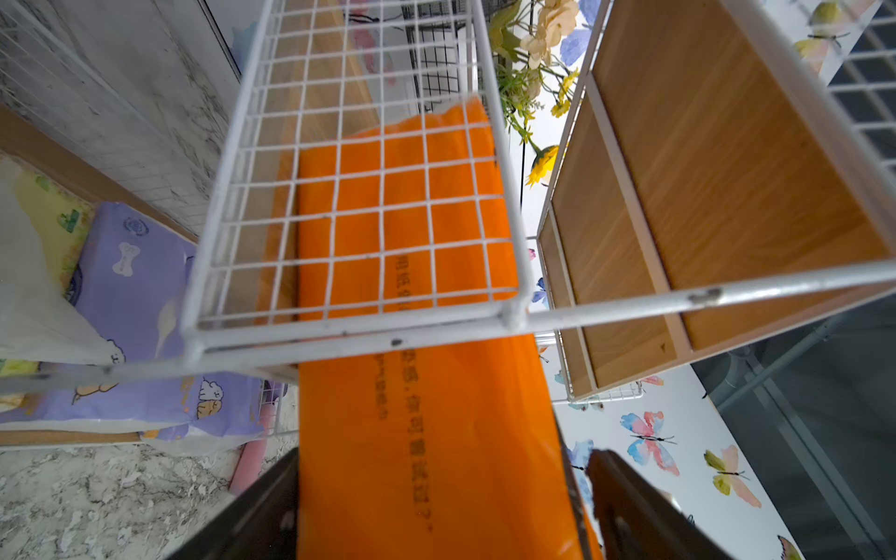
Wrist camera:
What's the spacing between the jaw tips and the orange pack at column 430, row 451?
About 0.024 metres.

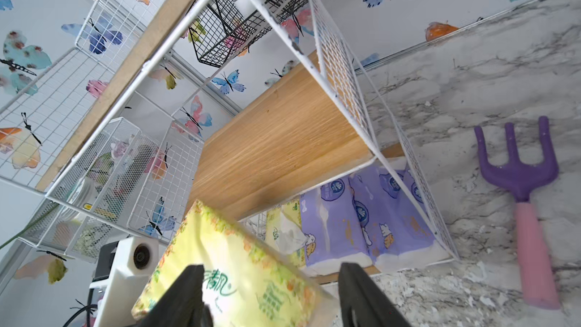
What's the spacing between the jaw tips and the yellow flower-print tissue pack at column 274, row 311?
About 0.056 metres.

